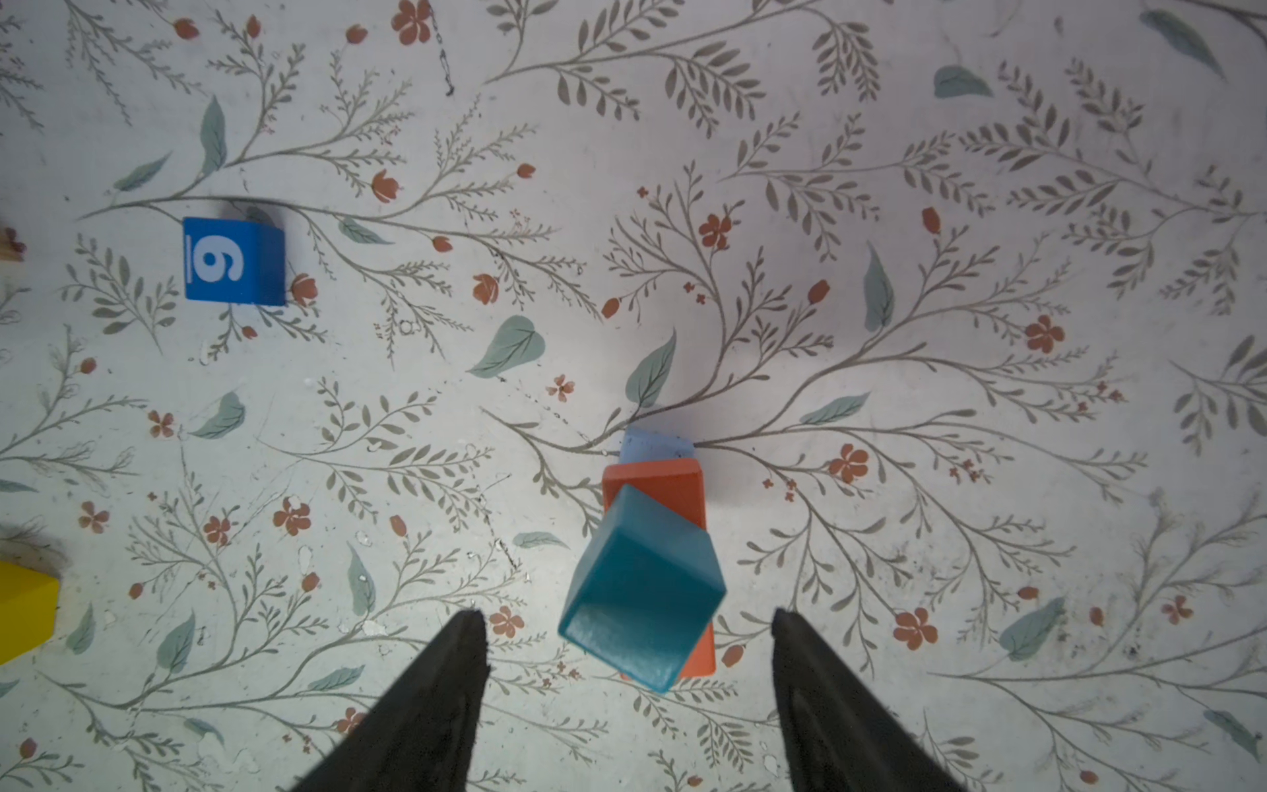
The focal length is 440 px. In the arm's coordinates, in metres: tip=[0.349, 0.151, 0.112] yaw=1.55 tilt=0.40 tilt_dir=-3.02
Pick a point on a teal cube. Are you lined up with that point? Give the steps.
Teal cube: at (649, 587)
Spot straight below the gripper: (625, 631)
Offset right in the picture ≈ 0.005 m
Offset up in the picture ≈ 0.009 m
Picture right, in the arm's axes = (cos(yaw), sin(yaw)) = (cos(1.55), sin(1.55)) = (0.021, 1.000)
Picture up, in the arm's axes = (-sin(yaw), cos(yaw)) = (-1.000, 0.021)
Move = offset right × picture right + offset up × picture up = 0.005 × (0.021, 1.000) + 0.009 × (-1.000, 0.021) = (-0.009, 0.005) m
Target = tip + move = (0.349, 0.151) + (-0.009, 0.005) = (0.340, 0.156) m
Length of the move = √((-0.009)² + 0.005²) = 0.010 m
Lined up (within 0.02 m)? 0.010 < 0.02, so yes
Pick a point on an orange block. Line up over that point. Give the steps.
Orange block: at (670, 480)
Spot straight below the gripper: (625, 631)
Offset right in the picture ≈ 0.012 m
Offset up in the picture ≈ 0.022 m
Picture right, in the arm's axes = (cos(yaw), sin(yaw)) = (cos(1.55), sin(1.55)) = (0.021, 1.000)
Picture up, in the arm's axes = (-sin(yaw), cos(yaw)) = (-1.000, 0.021)
Move = offset right × picture right + offset up × picture up = 0.012 × (0.021, 1.000) + 0.022 × (-1.000, 0.021) = (-0.022, 0.012) m
Target = tip + move = (0.349, 0.151) + (-0.022, 0.012) = (0.327, 0.163) m
Length of the move = √((-0.022)² + 0.012²) = 0.025 m
Lined up before the move (within 0.02 m)? 0.025 ≥ 0.02, so no
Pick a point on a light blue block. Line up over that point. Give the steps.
Light blue block: at (235, 251)
Spot straight below the gripper: (625, 631)
Offset right in the picture ≈ -0.156 m
Offset up in the picture ≈ 0.094 m
Picture right, in the arm's axes = (cos(yaw), sin(yaw)) = (cos(1.55), sin(1.55)) = (0.021, 1.000)
Picture up, in the arm's axes = (-sin(yaw), cos(yaw)) = (-1.000, 0.021)
Move = offset right × picture right + offset up × picture up = -0.156 × (0.021, 1.000) + 0.094 × (-1.000, 0.021) = (-0.097, -0.154) m
Target = tip + move = (0.349, 0.151) + (-0.097, -0.154) = (0.252, -0.003) m
Length of the move = √((-0.097)² + (-0.154)²) = 0.182 m
Lined up before the move (within 0.02 m)? 0.182 ≥ 0.02, so no
